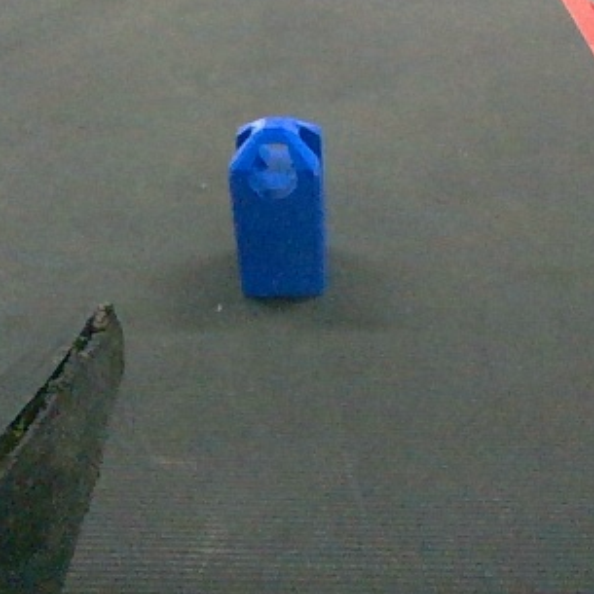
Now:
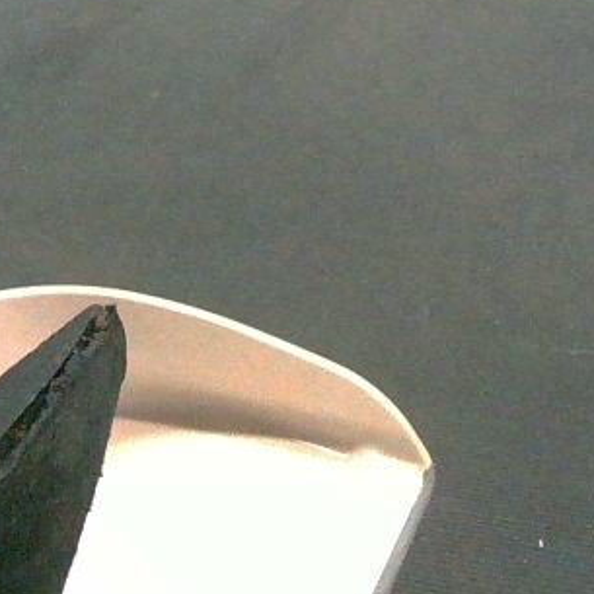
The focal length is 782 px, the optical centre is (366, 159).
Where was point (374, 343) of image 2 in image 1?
[93, 201]
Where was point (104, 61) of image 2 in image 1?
out of view
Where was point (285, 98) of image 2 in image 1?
[36, 62]
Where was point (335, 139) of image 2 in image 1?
[79, 85]
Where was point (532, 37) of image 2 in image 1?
[262, 25]
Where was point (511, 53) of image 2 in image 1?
[242, 34]
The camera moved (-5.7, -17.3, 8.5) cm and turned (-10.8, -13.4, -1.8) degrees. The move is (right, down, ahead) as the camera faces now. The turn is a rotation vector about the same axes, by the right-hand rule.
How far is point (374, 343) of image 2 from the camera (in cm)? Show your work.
In image 1: (93, 201)
Lens distortion: small
With the camera's turn undone = (93, 201) rotated by (10.8, 13.4, 1.8) degrees = (286, 48)
Disparity in y = 48 - 343 = -295 px
Pixels from centre = 48 - 159 = -111 px
Depth = (focal length * move down - pixels from centre * move ahead) / disparity = (782 * (-17.3) - (-111) * 8.5) / (-295) = (-13528.6 - (-943.5)) / (-295) = -12585.1 / (-295) = 42.7 cm
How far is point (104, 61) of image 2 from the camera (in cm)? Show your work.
In image 1: out of view, so can't triangulate
Depth by eye: about 68.2 cm
